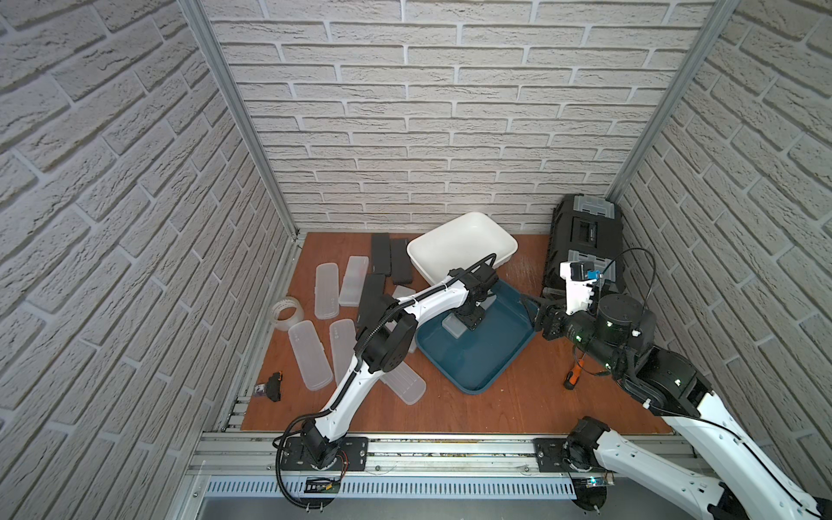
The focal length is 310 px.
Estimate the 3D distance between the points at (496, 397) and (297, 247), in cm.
88.4
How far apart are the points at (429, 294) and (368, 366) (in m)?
0.182
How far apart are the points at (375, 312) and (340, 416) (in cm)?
22.6
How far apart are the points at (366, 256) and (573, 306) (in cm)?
74.8
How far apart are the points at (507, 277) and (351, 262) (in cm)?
55.3
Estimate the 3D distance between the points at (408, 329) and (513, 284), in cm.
61.9
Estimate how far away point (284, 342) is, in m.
0.939
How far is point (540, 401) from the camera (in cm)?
84.0
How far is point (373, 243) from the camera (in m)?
1.181
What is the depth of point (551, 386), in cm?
86.6
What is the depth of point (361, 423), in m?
0.810
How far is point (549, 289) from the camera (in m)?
0.649
